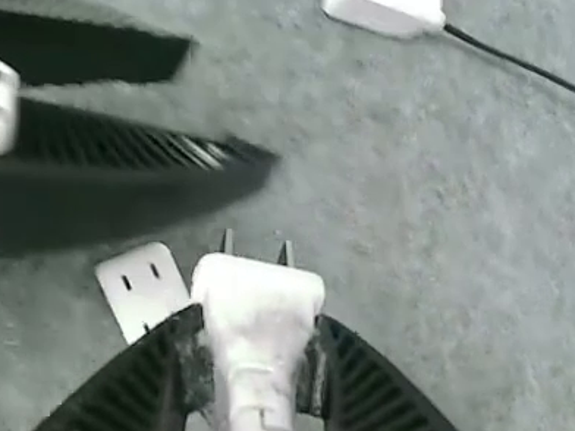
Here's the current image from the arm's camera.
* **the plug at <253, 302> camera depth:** 5.0 inches
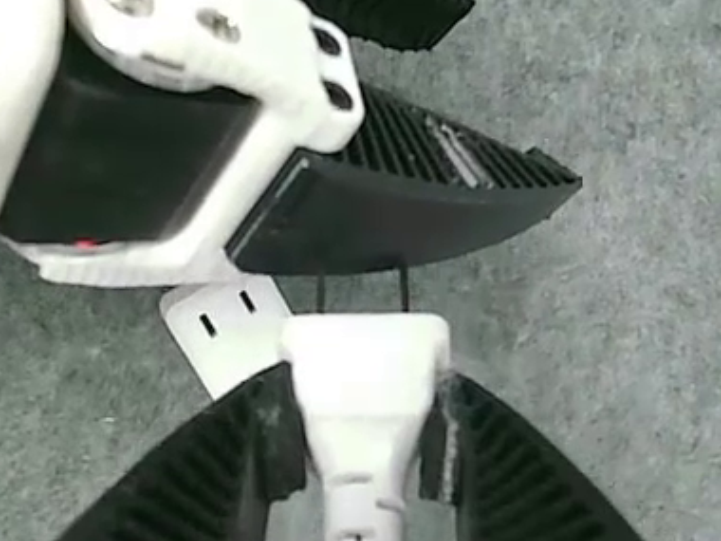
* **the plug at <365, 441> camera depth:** 4.8 inches
